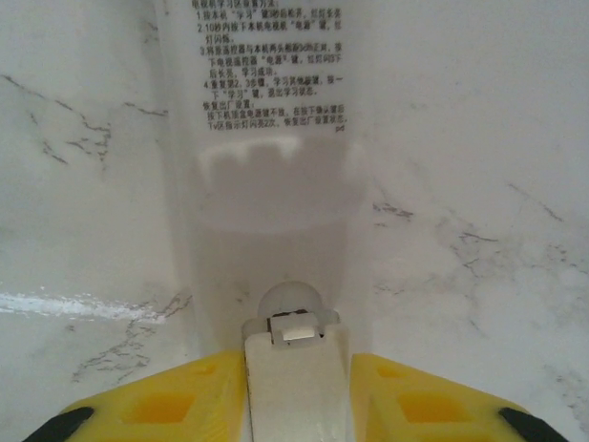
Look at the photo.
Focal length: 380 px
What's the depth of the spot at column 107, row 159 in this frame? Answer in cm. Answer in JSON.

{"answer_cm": 9.8}

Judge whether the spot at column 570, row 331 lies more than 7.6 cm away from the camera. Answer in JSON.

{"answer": true}

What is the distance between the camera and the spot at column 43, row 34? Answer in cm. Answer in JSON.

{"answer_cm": 9.0}

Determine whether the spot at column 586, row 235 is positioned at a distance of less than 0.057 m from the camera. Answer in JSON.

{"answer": false}

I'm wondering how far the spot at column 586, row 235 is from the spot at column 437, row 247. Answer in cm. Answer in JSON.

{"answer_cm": 5.6}

